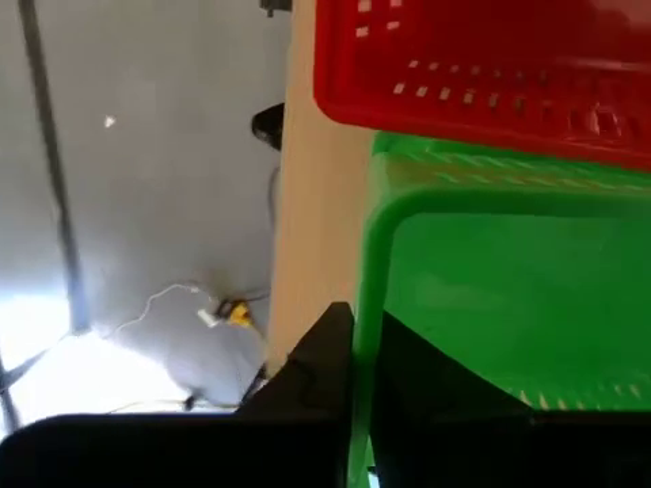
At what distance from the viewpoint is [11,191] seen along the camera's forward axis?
1788mm

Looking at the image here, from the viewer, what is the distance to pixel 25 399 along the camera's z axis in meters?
2.455

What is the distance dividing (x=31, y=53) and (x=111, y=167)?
44.9 centimetres

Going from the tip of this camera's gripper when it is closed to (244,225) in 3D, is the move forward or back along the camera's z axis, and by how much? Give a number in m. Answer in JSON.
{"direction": "forward", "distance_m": 1.362}

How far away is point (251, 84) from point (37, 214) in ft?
3.821

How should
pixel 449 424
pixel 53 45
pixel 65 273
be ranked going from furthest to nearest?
pixel 65 273 → pixel 53 45 → pixel 449 424

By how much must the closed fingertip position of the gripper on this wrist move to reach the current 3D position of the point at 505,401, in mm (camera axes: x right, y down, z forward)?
(16, 2, -49)

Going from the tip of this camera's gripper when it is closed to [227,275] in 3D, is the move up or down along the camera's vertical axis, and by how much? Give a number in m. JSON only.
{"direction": "down", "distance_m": 0.096}

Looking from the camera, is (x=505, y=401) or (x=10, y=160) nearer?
(x=505, y=401)

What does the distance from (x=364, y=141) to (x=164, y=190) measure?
1.457 metres

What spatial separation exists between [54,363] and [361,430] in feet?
8.555

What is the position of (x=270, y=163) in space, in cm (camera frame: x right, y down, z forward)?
(-16.9, -24.6, 134.5)

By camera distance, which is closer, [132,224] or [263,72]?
[263,72]

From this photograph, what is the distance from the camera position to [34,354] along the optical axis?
7.327 feet

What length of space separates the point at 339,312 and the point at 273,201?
1319 millimetres

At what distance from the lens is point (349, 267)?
0.735 ft

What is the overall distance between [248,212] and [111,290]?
81.4 cm

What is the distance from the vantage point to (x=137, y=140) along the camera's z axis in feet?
4.840

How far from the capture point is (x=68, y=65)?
1.443 meters

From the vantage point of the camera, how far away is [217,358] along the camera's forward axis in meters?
1.792

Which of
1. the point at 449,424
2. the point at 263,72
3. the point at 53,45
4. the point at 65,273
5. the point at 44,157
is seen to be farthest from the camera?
the point at 65,273

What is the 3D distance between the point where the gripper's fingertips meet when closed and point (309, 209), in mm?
117

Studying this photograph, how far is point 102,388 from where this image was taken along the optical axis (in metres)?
2.159

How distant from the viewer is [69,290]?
192.7 cm

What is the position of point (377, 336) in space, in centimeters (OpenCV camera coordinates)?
(1.0, 1.7, 8.1)

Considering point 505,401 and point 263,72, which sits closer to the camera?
point 505,401

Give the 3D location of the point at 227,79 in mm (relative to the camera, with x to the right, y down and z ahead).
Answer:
(-287, -481, 1279)
